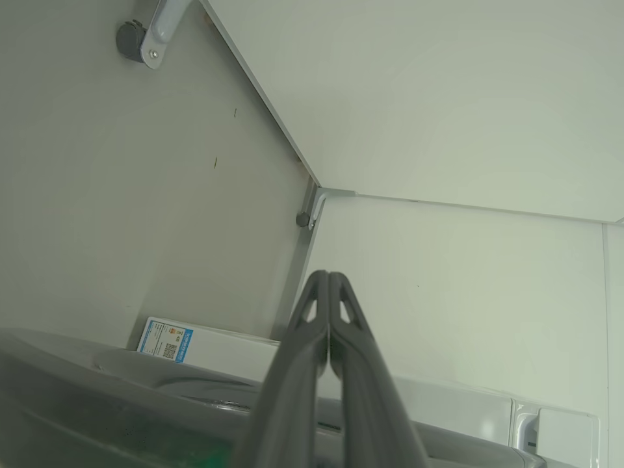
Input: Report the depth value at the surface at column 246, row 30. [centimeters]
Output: The surface at column 246, row 30 sits about 72.7 cm away.
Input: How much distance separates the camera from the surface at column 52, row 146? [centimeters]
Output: Close to 46.7 cm.
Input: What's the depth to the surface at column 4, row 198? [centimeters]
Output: It's roughly 41.4 cm from the lens.
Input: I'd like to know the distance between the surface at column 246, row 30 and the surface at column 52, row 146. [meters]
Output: My estimate is 0.474 m.
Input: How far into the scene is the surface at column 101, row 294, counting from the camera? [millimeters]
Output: 531 mm, roughly.
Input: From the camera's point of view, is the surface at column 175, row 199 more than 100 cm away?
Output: Nope.
